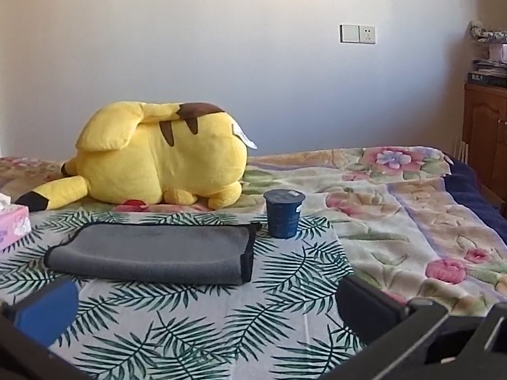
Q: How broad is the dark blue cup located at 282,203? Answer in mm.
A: 53
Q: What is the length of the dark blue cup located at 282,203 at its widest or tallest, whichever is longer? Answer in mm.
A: 81
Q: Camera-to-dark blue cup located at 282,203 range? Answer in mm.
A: 615
